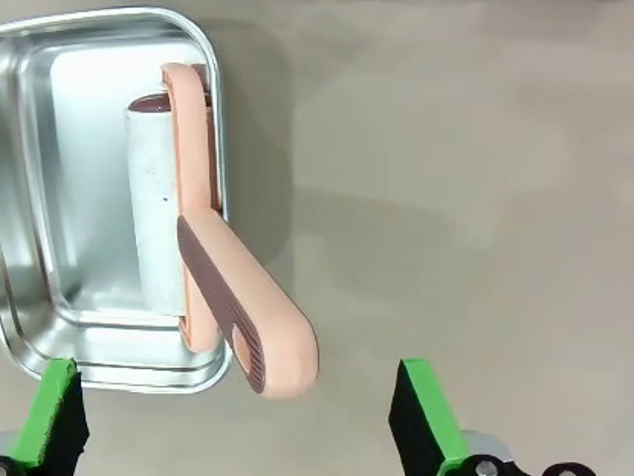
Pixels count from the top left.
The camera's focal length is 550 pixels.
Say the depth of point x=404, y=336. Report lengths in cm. 32.1 centimetres
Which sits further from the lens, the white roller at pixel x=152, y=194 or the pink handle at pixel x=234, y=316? the white roller
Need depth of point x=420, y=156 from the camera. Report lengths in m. 0.281 metres
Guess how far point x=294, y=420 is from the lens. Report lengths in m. 0.344 metres
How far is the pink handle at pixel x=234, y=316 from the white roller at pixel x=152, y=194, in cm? 10.9 centimetres
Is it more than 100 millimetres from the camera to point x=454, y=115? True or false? true
